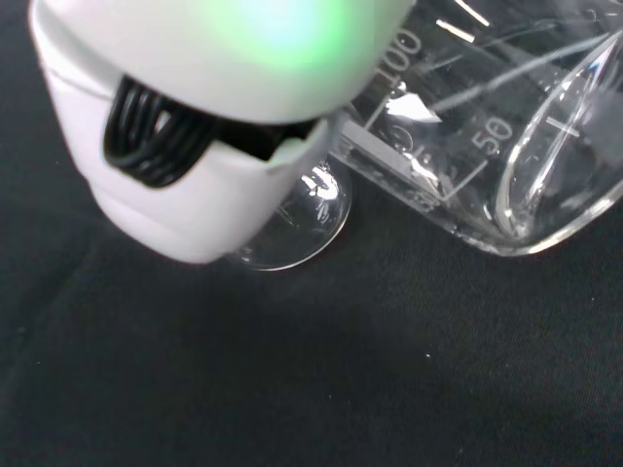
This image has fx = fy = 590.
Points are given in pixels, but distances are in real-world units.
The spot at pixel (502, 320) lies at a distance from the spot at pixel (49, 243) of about 19.9 cm.
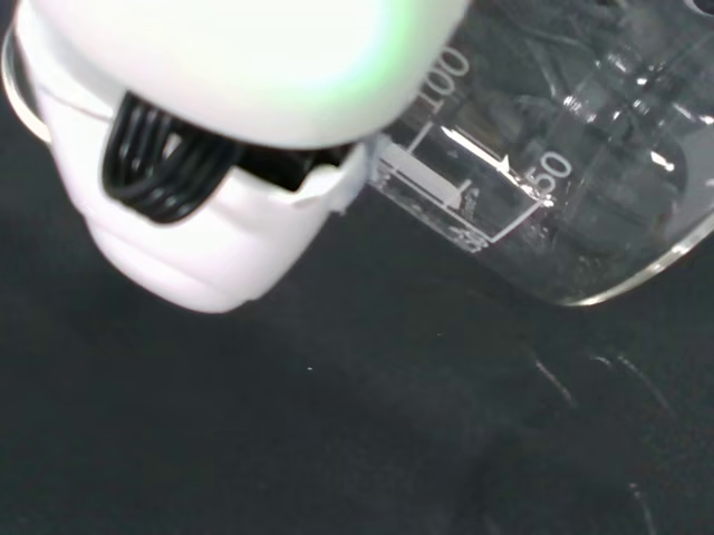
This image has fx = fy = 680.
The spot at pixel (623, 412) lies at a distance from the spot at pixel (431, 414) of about 7.6 cm.
